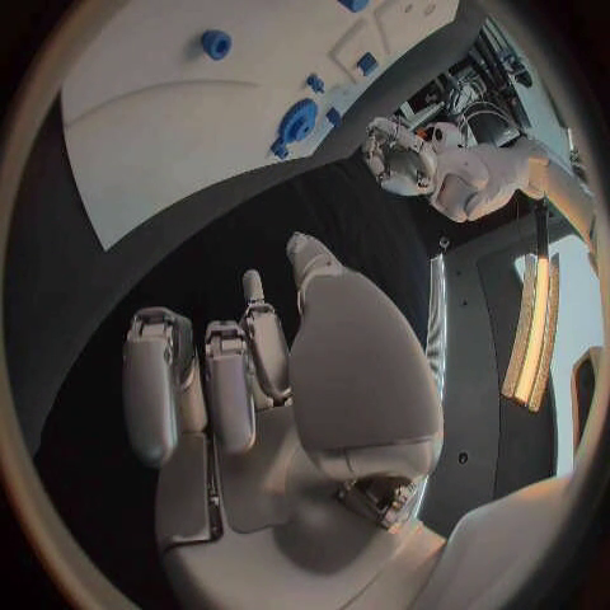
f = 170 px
1. Please report the distance between the lens and pixel 205,191. In centimeters, please. Just the number.
18.3
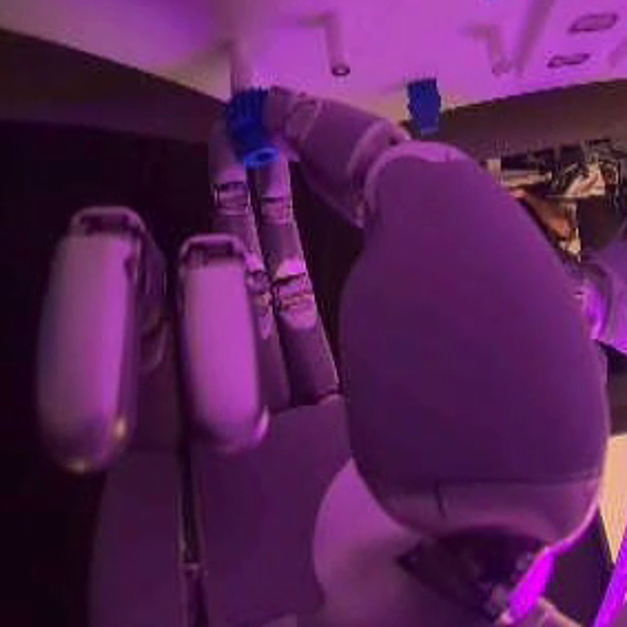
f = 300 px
2. Please report the distance between the lens and pixel 572,191. In centimeters, please. Just the number.
101.2
